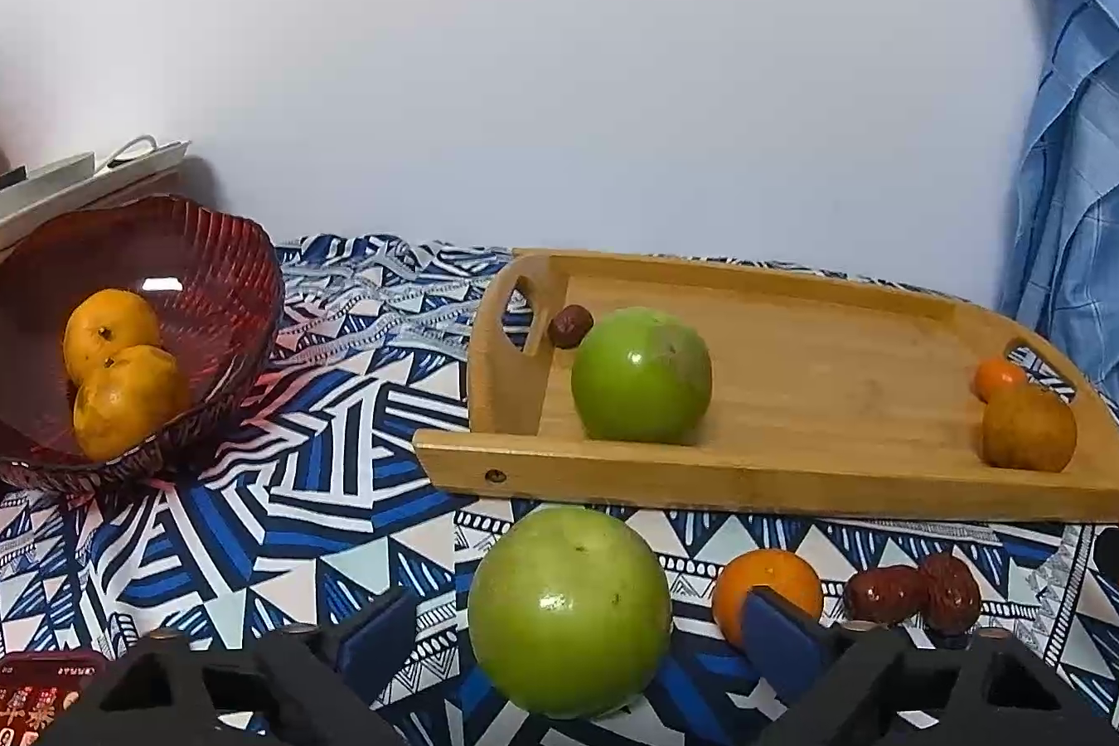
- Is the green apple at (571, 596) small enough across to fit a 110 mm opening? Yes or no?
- Yes
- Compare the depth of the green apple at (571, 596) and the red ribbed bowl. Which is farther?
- The red ribbed bowl
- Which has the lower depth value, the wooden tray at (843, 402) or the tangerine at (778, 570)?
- The tangerine
